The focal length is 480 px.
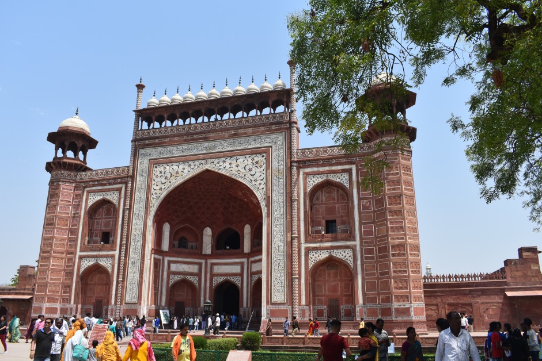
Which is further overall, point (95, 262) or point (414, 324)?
point (95, 262)

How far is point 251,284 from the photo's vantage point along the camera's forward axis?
22414 mm

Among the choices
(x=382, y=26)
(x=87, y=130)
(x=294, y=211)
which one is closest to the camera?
(x=382, y=26)

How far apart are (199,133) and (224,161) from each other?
6.44 feet

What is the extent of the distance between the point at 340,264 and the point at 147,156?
10.4 meters

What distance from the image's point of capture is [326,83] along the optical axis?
842 cm

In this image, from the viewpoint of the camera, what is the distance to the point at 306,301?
18334 mm

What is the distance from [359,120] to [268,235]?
1177cm

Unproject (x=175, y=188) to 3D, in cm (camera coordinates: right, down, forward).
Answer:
(-433, 35, 2171)

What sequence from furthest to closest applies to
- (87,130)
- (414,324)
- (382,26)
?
(87,130)
(414,324)
(382,26)

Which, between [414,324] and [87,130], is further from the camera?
[87,130]

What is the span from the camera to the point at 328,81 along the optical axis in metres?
8.39

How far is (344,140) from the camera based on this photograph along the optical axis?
8.55 meters

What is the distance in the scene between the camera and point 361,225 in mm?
18417

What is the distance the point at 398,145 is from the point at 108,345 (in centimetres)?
1407

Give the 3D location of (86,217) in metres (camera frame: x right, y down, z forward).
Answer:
(-8.84, 1.75, 22.77)

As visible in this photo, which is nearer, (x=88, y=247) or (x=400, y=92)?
(x=400, y=92)

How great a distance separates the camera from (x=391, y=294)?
16.7m

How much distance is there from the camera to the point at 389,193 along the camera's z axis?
1767 cm

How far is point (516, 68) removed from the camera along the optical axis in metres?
6.03

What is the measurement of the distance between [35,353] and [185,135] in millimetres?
15525

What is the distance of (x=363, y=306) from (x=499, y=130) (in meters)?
12.0

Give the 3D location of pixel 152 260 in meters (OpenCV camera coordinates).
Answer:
(-5.31, 3.62, 21.42)
